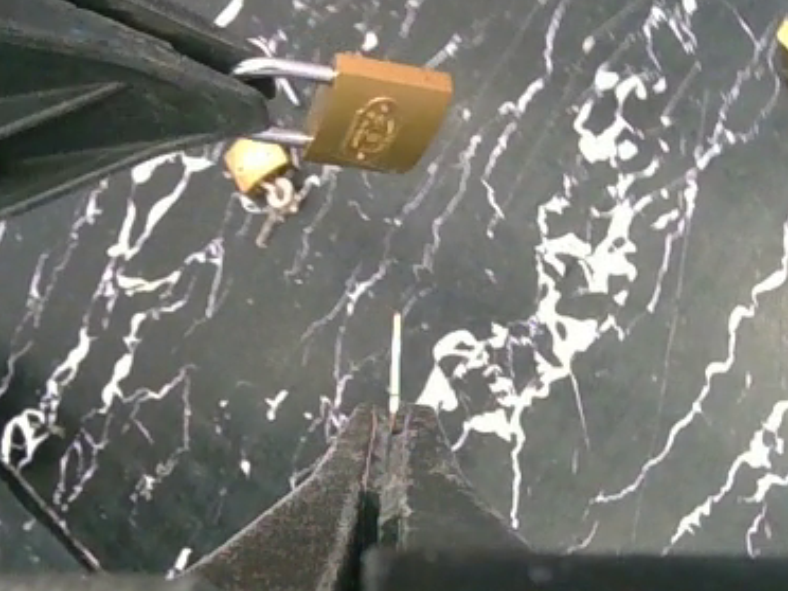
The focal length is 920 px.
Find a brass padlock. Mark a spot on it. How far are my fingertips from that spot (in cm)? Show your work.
Where the fingertips would meet: pixel (391, 427), depth ~ 14.9 cm
Brass padlock: pixel (380, 113), depth ~ 23.5 cm
Ahead = object depth - fingertip depth = 23.5 - 14.9 = 8.6 cm
Right of the fingertips ~ -0.7 cm
Down from the fingertips ~ -7.0 cm
Distance = sqrt(ahead**2 + right**2 + down**2) = sqrt(8.6**2 + (-0.7)**2 + (-7.0)**2) = 11.1 cm
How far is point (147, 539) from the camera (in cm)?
46.9
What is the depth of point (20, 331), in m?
0.529
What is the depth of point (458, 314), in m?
0.415
